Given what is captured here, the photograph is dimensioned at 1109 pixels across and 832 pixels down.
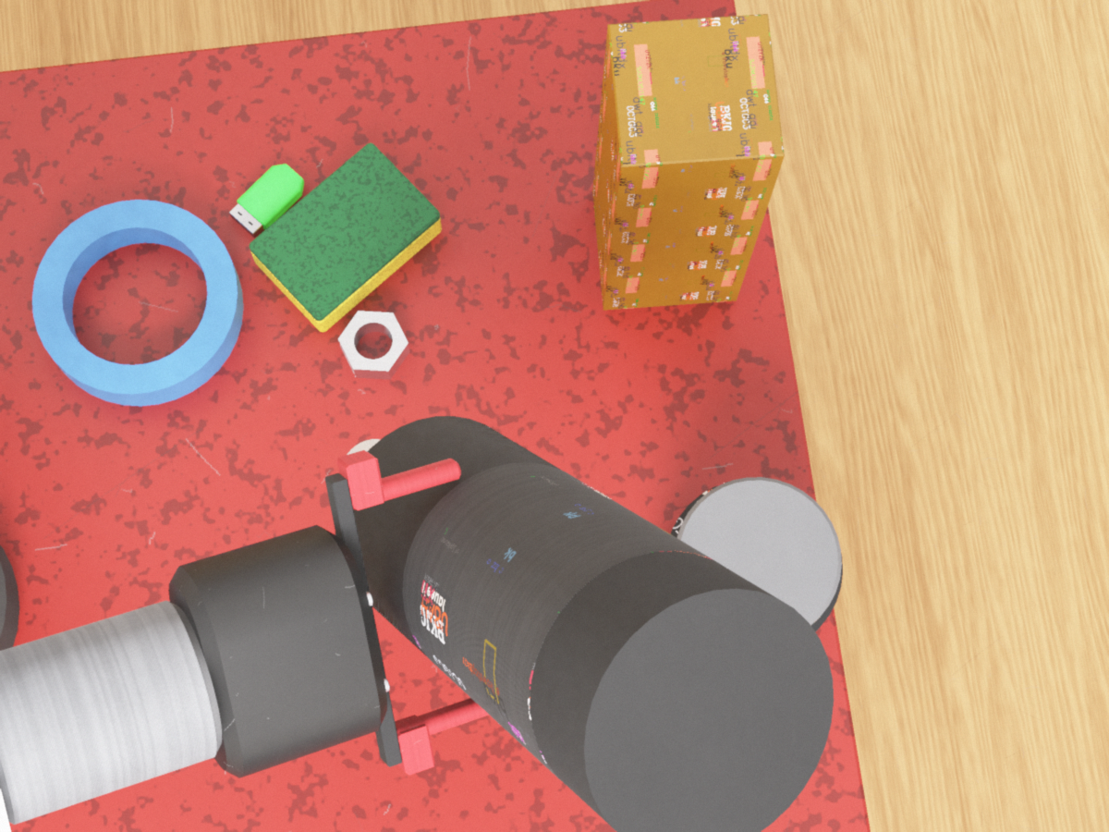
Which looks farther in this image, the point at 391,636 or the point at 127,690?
the point at 391,636

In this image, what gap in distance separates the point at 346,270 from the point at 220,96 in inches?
5.33

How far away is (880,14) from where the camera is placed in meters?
2.118

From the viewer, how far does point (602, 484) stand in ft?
3.451

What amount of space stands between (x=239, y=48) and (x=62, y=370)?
0.208 meters

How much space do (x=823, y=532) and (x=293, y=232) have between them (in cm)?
33.0

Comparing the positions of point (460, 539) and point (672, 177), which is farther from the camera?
point (672, 177)

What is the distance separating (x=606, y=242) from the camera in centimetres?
100.8

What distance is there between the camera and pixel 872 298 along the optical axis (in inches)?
80.21

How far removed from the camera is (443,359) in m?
1.068

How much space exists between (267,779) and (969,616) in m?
1.095

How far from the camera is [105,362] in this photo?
1040 mm

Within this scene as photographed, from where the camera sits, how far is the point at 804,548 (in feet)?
3.039

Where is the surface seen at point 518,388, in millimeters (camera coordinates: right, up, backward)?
(-19, 15, -1065)

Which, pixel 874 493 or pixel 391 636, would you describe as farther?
pixel 874 493

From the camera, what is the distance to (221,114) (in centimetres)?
110.2

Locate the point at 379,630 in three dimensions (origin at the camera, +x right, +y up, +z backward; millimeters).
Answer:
(-90, -111, -1030)
